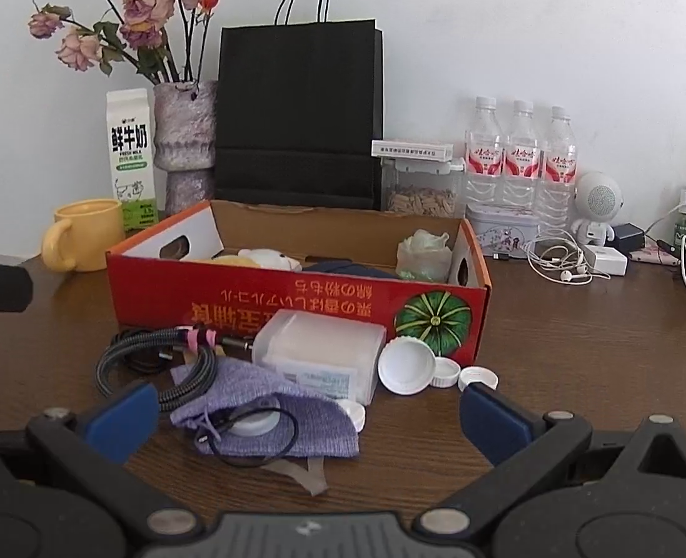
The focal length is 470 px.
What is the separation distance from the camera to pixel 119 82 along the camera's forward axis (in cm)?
80.4

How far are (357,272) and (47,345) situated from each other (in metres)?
0.30

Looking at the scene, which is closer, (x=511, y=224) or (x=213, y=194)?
(x=511, y=224)

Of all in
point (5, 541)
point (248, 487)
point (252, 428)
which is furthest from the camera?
point (252, 428)

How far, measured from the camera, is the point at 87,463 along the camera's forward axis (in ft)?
0.22

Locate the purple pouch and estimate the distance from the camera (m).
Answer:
[322,430], 0.268 m

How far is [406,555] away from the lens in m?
0.05

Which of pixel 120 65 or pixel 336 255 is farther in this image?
pixel 120 65

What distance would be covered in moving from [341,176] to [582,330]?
1.322ft

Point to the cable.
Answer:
[160, 362]

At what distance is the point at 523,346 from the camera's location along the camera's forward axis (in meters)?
0.40

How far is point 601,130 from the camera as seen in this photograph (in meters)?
0.67

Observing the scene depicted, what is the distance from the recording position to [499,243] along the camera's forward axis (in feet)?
2.09

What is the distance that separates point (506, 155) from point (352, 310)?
461mm

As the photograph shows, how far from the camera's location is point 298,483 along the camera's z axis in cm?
24.2

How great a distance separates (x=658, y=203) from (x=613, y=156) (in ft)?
0.41

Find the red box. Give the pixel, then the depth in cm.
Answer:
[297,306], 36.4 cm

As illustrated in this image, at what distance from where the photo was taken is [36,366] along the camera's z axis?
0.33m

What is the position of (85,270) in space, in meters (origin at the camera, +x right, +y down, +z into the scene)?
(-0.327, -0.010, 0.531)

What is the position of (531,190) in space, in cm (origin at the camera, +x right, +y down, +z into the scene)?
(29.8, -13.8, 68.5)
